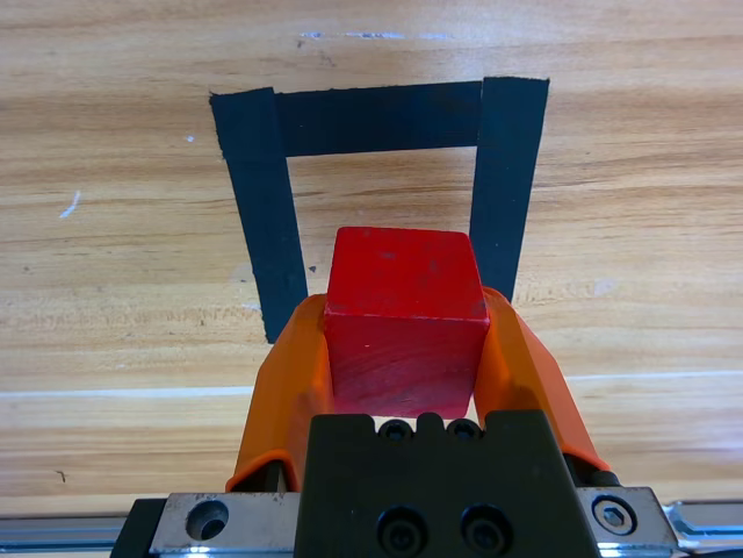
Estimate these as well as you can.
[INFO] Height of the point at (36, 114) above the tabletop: 0 mm
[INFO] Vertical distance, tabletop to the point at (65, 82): 0 mm
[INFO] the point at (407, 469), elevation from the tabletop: 104 mm
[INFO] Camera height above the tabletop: 145 mm
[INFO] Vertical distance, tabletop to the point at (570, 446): 93 mm
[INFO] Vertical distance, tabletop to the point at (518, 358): 69 mm
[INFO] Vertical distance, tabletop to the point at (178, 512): 106 mm
